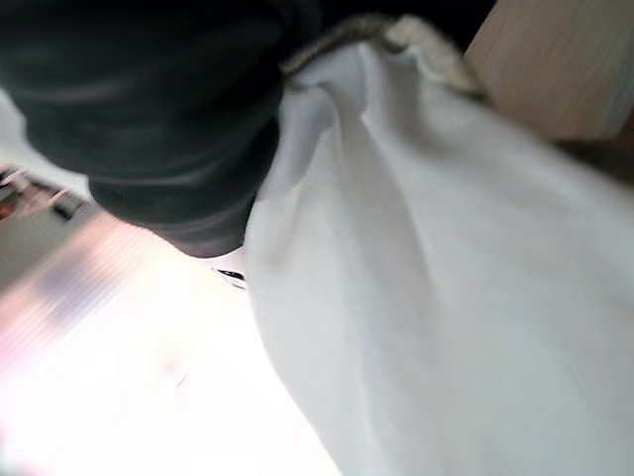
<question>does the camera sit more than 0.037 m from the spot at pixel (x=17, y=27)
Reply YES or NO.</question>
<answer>YES</answer>
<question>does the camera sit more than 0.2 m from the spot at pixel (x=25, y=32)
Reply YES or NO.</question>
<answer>NO</answer>
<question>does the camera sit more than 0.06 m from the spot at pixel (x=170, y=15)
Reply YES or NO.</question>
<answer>YES</answer>
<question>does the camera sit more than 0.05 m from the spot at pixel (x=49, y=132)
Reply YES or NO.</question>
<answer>YES</answer>
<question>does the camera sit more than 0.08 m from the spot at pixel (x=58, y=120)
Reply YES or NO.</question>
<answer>YES</answer>
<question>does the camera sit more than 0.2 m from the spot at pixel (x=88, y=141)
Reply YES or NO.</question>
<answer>NO</answer>
